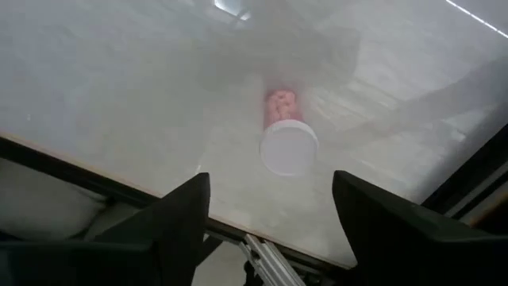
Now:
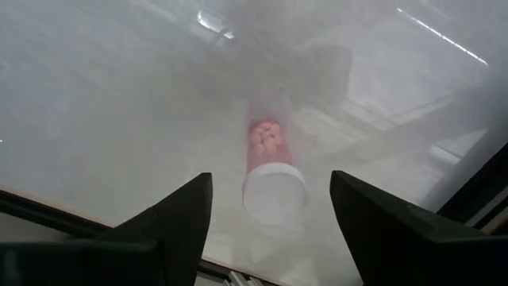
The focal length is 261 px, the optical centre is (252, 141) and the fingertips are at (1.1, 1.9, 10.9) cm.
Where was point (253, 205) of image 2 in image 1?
[269, 156]
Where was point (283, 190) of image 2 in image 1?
[296, 144]
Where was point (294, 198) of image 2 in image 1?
[306, 151]
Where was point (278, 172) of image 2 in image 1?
[292, 127]
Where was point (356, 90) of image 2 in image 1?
[367, 69]
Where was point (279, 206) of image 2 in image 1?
[294, 158]
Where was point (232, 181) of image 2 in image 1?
[248, 146]
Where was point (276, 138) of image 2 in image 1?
[291, 106]
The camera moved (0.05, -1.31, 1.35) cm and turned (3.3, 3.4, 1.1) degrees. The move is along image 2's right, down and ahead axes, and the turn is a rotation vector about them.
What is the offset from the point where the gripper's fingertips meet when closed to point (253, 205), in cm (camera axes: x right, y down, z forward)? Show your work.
Match in image 1: (269, 156)
Lens distortion: small
Without the rotation = (269, 156) rotated by (-3.3, -3.4, -1.1) degrees = (254, 171)
Shift in y = 171 - 205 = -34 px
Pixels from centre = 171 - 141 = 30 px
Depth = (focal length · move down - pixels from centre · move ahead) / shift = (261 · (-1.31) - 30 · 1.35) / (-34) = (-341.91 - 40.5) / (-34) = -382.41 / (-34) = 11.2 cm
Right of the camera = (x - centre x) · depth / focal length = (253 - 252) · 11.2 / 261 = 0.0 cm
Down from the camera = (y - centre y) · depth / focal length = (205 - 141) · 11.2 / 261 = 2.7 cm
Offset = (right, down, depth) - fingertips = (0.0, 2.7, 11.2) - (1.1, 1.9, 10.9) = (-1.1, 0.8, 0.3) cm
Between the fingers? yes
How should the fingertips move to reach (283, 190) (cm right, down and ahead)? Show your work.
Match in image 1: (296, 144)
Lens distortion: small
Without the rotation = (296, 144) rotated by (-3.3, -3.4, -1.1) degrees = (280, 158)
Shift in y = 158 - 190 = -32 px
Pixels from centre = 158 - 141 = 17 px
Depth = (focal length · move down - pixels from centre · move ahead) / shift = (261 · (-1.31) - 17 · 1.35) / (-32) = (-341.91 - 22.95) / (-32) = -364.86 / (-32) = 11.4 cm
Right of the camera = (x - centre x) · depth / focal length = (283 - 252) · 11.4 / 261 = 1.4 cm
Down from the camera = (y - centre y) · depth / focal length = (190 - 141) · 11.4 / 261 = 2.1 cm
Offset = (right, down, depth) - fingertips = (1.4, 2.1, 11.4) - (1.1, 1.9, 10.9) = (0.3, 0.2, 0.5) cm
Between the fingers? yes
